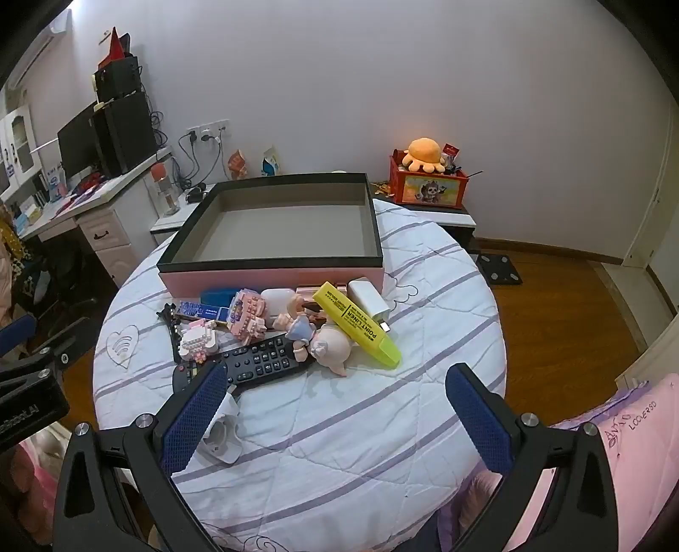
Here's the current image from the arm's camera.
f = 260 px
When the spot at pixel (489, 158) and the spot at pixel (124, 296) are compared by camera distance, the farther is the spot at pixel (489, 158).
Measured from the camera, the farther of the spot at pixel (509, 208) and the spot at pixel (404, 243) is the spot at pixel (509, 208).
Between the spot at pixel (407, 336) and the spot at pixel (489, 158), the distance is 1.32 m.
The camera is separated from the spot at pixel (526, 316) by 1.12 m.
